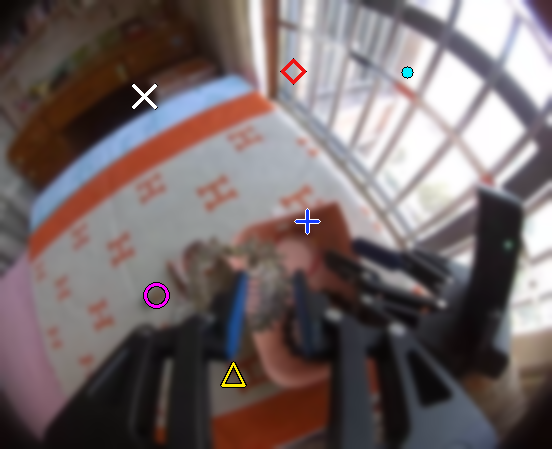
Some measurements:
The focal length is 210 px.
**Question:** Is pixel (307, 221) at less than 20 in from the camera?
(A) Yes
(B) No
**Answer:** (A) Yes

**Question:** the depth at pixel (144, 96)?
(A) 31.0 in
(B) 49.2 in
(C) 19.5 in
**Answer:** (A) 31.0 in

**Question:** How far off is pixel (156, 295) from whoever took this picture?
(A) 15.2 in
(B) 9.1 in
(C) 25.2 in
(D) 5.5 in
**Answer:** (B) 9.1 in

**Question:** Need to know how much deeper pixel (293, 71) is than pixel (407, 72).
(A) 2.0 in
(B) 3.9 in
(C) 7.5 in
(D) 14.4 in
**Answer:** (D) 14.4 in

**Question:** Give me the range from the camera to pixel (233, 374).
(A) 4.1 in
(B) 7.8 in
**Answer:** (B) 7.8 in

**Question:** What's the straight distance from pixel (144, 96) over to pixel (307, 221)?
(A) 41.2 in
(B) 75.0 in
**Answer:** (A) 41.2 in

